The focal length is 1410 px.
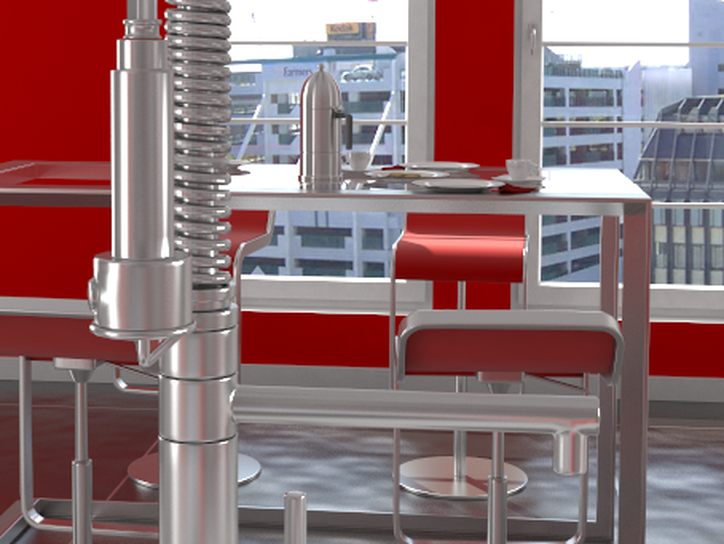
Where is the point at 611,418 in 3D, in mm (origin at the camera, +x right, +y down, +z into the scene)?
(669, 390, 3872)

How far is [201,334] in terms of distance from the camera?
71 cm

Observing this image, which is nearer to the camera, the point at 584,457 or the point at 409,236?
the point at 584,457

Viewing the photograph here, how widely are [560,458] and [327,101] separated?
2.77 m

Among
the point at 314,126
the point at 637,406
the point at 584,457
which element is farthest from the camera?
the point at 314,126

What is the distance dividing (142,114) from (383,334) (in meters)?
4.98

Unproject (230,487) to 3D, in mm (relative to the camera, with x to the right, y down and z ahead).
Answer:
(-67, 109, 733)

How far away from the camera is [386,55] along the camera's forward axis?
5504 mm

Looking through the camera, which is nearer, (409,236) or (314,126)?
(314,126)

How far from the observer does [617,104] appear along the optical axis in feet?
17.9

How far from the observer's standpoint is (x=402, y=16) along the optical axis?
18.0ft

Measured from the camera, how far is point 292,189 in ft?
10.6

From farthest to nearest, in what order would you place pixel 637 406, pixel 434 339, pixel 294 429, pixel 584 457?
pixel 294 429, pixel 637 406, pixel 434 339, pixel 584 457

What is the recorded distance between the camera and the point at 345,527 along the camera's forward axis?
13.1 ft

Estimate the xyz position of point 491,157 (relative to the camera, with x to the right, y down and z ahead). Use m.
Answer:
(0.50, -0.44, 5.40)

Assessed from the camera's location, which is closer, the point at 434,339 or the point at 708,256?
the point at 434,339

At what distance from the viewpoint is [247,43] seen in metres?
5.54

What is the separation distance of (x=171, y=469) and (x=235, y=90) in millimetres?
4937

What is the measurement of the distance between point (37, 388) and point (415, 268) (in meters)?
2.03

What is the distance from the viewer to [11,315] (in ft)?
8.53

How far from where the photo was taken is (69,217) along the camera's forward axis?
18.3 ft

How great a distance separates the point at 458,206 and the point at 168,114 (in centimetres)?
259

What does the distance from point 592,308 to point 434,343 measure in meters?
3.12
